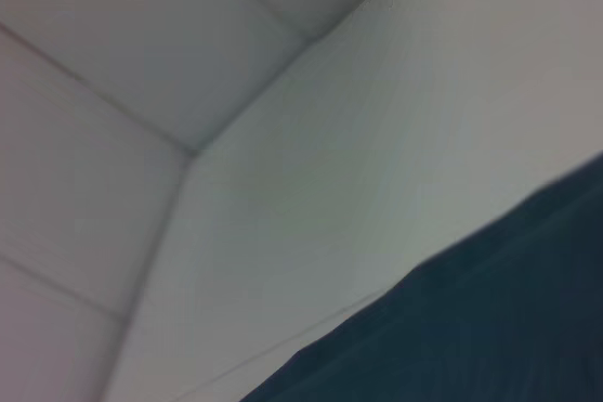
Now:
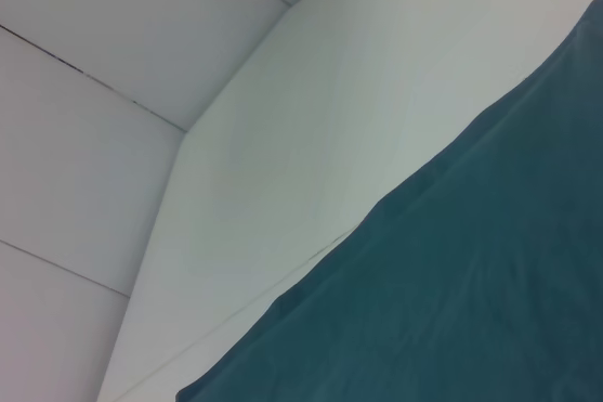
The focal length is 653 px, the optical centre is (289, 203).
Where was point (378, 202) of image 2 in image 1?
[413, 264]
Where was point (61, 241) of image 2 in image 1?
[61, 261]
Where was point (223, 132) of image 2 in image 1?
[236, 161]
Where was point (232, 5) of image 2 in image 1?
[253, 33]
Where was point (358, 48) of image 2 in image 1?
[389, 92]
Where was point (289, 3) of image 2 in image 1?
[312, 38]
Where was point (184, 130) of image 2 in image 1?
[193, 152]
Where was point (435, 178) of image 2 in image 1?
[480, 248]
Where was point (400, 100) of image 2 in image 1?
[437, 155]
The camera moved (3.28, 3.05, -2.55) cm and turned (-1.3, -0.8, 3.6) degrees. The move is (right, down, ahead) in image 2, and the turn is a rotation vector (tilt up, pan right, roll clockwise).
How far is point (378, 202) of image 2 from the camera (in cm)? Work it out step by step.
Same point in image 1: (413, 264)
Lens distortion: small
With the camera's turn undone = (413, 264) rotated by (1.3, 0.8, -3.6) degrees = (425, 241)
Disparity in x = 425 − 378 = 47 px
Pixels from centre = 425 − 289 = 136 px
Depth = (focal length × move right − pixels from centre × move ahead) ÷ disparity = (653 × 3.28 − 136 × (-2.55)) ÷ 47 = (2141.84 − (-346.8)) ÷ 47 = 2488.64 ÷ 47 = 52.9 cm
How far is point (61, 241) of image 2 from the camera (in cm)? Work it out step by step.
Same point in image 1: (61, 261)
Lens distortion: small
With the camera's turn undone = (61, 261) rotated by (1.3, 0.8, -3.6) degrees = (75, 260)
Disparity in y = 260 − 241 = 19 px
Pixels from centre = 260 − 203 = 57 px
Depth = (focal length × move down − pixels from centre × move ahead) ÷ disparity = (653 × 3.05 − 57 × (-2.55)) ÷ 19 = (1991.65 − (-145.35)) ÷ 19 = 2137 ÷ 19 = 112.5 cm
